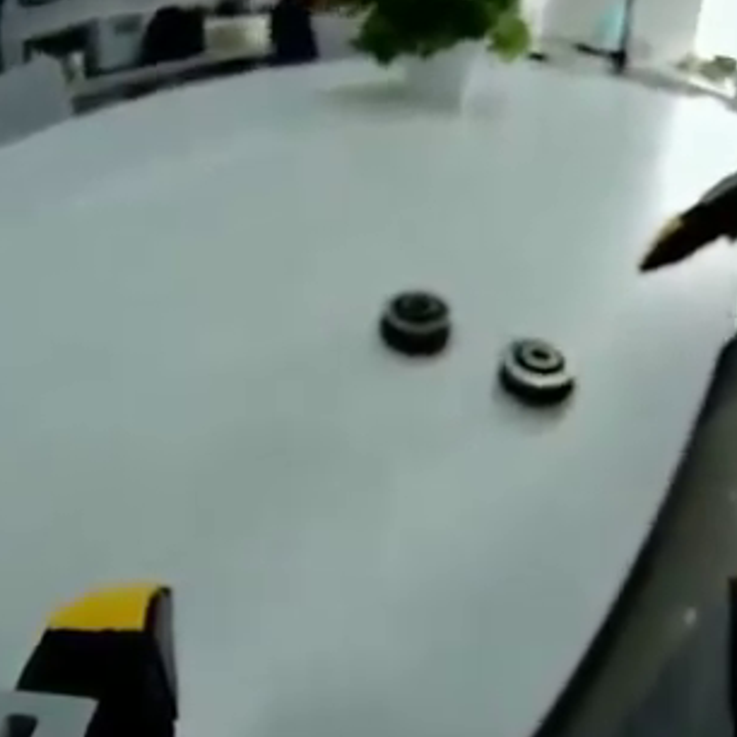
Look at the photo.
1. In the real world, how wide is the wheel at [415, 321]? Reply in plain English.
The physical width of the wheel at [415, 321] comes out to 4.2 cm.
2. what depth is the wheel at [415, 321] at
Reply in plain English.
The distance between the lens and the wheel at [415, 321] is 29.4 cm.
